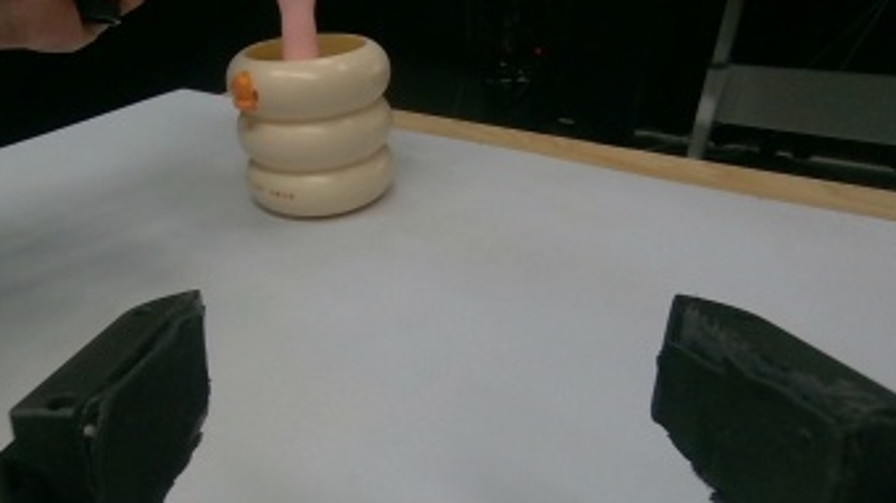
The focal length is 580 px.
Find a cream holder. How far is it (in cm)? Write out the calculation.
Pixel: (314, 119)
Edge pixels: (307, 62), (315, 215)
Size in pixels = √((315 - 307)² + (215 - 62)²) = 153 px
True size ≈ 9.1 cm
Depth = focal length · true size / size in pixels = 580 · 9.1 / 153 = 34.5 cm
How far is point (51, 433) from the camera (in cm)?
6.0
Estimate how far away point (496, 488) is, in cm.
20.1
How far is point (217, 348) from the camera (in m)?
0.28
